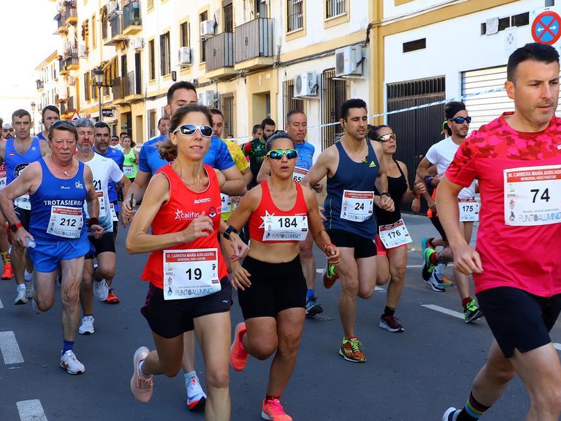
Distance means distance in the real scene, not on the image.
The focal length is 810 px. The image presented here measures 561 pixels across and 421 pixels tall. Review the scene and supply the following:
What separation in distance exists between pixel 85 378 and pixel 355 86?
14.6m

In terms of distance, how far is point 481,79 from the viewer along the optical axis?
49.5 feet

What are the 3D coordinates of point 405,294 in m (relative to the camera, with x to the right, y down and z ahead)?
(1.37, 0.93, 8.85)

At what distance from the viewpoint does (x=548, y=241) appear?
3443 millimetres

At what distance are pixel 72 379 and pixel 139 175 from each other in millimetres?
1614

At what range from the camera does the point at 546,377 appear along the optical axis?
10.6 feet

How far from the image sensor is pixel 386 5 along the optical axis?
18097 mm

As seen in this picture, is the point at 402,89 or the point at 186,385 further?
the point at 402,89

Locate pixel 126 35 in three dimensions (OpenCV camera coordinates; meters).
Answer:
(-7.65, -8.65, 40.22)

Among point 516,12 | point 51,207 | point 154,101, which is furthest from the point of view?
point 154,101

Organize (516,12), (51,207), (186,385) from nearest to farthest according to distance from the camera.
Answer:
(186,385) → (51,207) → (516,12)

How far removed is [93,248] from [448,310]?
3.46 m

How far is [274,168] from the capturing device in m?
4.90

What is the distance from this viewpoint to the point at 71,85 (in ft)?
205

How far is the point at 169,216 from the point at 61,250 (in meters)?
2.32

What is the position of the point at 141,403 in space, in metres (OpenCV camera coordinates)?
(-0.88, 1.22, 5.12)

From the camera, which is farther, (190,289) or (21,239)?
(21,239)

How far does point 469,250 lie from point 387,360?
274 centimetres

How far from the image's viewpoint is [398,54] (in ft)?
58.0

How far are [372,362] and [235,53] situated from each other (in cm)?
2076

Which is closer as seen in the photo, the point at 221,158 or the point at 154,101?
the point at 221,158

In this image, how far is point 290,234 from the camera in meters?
4.87

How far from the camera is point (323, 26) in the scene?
822 inches
